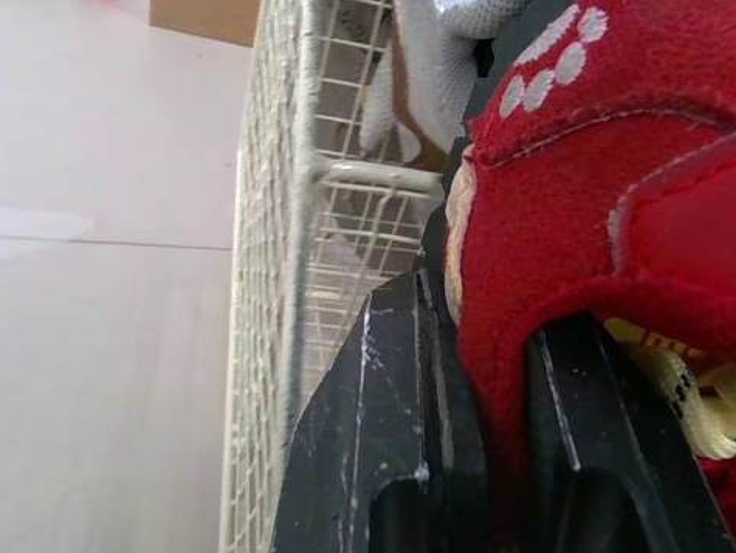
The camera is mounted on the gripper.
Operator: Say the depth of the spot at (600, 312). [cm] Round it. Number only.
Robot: 6
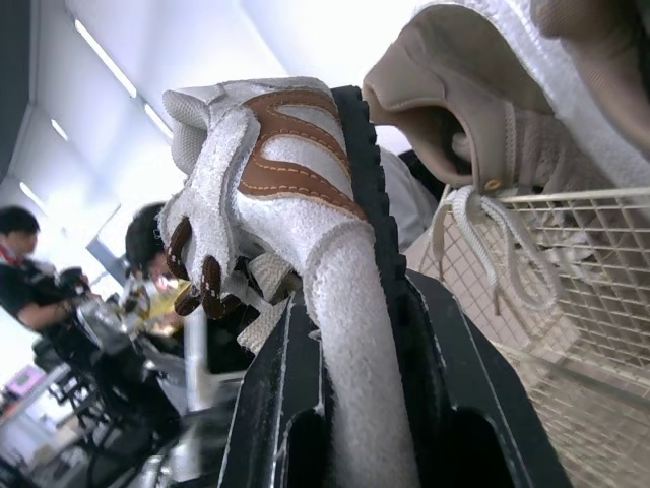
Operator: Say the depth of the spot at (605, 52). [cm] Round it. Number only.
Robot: 14
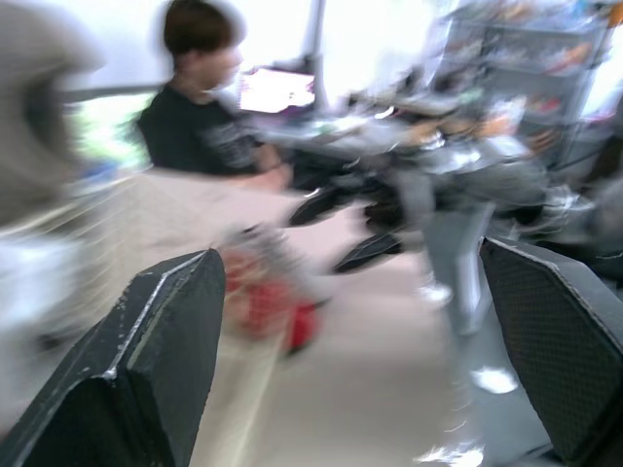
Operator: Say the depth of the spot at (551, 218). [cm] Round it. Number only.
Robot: 39
